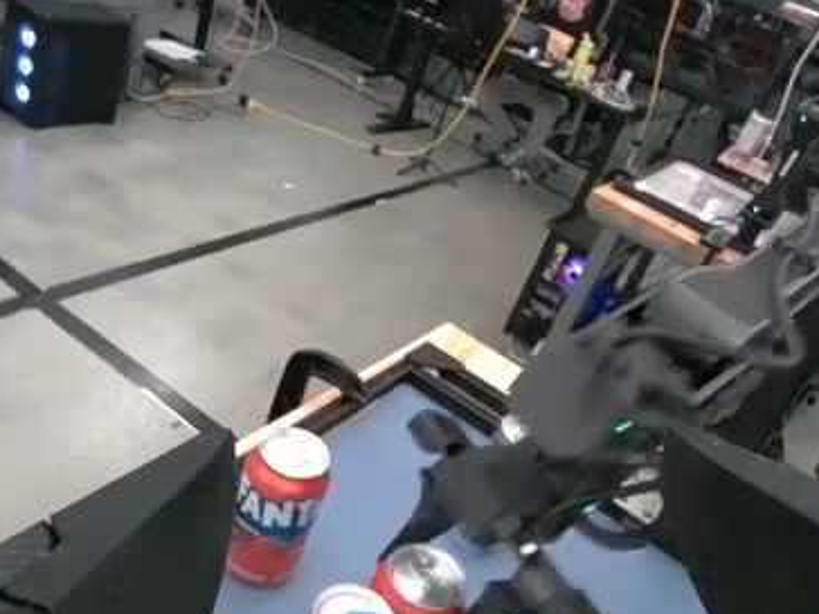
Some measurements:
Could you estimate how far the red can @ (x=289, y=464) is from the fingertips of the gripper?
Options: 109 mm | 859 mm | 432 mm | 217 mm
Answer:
432 mm
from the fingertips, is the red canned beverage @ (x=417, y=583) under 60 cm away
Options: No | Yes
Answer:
Yes
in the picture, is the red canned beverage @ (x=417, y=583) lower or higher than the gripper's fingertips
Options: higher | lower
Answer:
lower
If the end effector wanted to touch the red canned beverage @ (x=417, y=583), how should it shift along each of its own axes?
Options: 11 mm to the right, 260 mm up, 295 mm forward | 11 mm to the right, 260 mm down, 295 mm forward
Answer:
11 mm to the right, 260 mm down, 295 mm forward
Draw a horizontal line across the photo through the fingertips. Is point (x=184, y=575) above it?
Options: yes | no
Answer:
no
